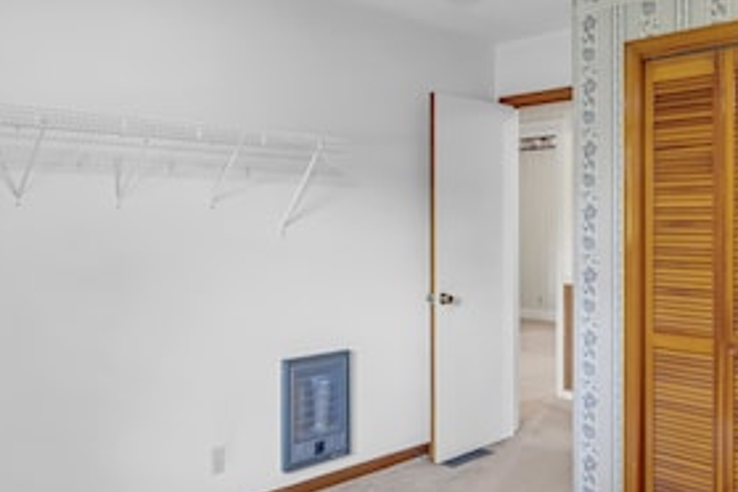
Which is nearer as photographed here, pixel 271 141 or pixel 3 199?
pixel 3 199

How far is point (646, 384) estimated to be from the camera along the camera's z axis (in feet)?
10.4

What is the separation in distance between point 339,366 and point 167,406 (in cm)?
96

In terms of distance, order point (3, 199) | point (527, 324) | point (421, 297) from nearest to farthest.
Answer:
point (3, 199)
point (421, 297)
point (527, 324)

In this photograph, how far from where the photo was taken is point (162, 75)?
288cm

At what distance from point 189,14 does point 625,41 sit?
73.1 inches

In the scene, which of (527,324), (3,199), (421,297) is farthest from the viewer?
(527,324)

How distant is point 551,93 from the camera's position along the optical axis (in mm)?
4177

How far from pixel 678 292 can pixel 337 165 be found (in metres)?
1.63

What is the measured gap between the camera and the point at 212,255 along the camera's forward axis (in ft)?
10.1

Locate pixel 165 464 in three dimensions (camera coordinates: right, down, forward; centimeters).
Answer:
(-85, 89, 292)

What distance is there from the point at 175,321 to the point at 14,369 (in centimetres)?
66

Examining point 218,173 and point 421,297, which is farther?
point 421,297

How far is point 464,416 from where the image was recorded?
13.7 feet

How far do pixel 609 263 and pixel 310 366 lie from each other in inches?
56.4

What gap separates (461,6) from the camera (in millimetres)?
3637

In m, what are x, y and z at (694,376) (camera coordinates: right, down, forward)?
(1.29, 0.52, 3.03)

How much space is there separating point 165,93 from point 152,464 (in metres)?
1.52

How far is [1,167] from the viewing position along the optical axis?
2448 mm

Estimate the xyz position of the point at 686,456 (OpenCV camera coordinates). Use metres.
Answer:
(1.27, 0.85, 3.06)

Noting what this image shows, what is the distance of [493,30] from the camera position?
4.14 meters

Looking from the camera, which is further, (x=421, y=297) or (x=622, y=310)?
(x=421, y=297)

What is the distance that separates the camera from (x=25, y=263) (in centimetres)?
251
